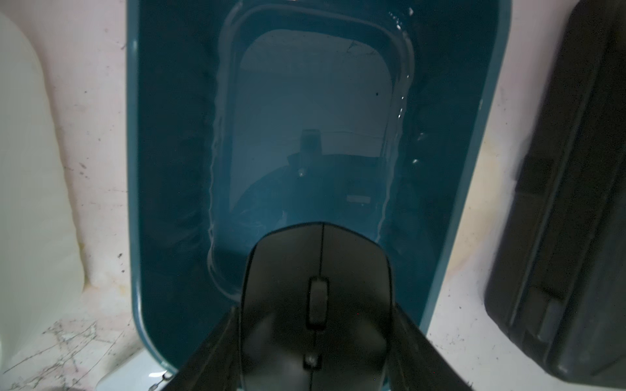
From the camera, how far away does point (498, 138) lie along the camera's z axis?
167mm

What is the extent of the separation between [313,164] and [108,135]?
159 mm

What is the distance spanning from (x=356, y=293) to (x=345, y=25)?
0.156 m

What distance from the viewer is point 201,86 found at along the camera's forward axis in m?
0.139

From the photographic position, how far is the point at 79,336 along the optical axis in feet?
0.665

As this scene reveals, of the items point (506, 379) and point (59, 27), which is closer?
point (59, 27)

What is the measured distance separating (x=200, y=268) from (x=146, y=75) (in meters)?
0.125

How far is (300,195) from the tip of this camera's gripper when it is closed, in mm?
91

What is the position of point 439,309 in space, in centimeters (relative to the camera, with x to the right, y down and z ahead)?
(11.5, 9.7, 19.5)

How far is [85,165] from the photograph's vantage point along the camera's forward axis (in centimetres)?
17.2

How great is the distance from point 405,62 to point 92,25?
0.222 meters

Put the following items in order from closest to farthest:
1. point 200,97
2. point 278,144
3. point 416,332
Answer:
point 416,332 → point 200,97 → point 278,144

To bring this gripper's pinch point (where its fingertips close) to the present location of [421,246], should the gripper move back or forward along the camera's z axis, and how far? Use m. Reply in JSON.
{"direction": "forward", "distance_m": 0.037}

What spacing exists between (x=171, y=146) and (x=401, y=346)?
140 mm

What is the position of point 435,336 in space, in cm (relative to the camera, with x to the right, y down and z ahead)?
(11.5, 12.3, 20.0)

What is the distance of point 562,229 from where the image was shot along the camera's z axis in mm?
133

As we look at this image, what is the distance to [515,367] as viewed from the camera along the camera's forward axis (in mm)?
206

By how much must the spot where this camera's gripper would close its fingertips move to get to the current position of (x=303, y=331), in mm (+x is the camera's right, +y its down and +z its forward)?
(-3, -5, -19)

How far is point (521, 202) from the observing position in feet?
0.528

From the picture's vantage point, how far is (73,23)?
15.4 centimetres

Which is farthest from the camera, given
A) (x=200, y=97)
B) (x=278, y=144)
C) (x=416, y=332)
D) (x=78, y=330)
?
(x=78, y=330)

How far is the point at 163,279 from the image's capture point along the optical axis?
13.4 centimetres

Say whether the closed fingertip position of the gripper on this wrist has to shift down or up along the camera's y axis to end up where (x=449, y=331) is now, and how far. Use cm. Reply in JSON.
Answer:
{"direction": "down", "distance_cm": 6.8}

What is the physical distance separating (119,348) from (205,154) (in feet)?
0.651

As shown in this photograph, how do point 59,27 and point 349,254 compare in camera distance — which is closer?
point 349,254

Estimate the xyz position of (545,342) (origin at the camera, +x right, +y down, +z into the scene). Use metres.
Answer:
(0.147, 0.088, 0.137)

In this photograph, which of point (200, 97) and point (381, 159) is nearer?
point (200, 97)
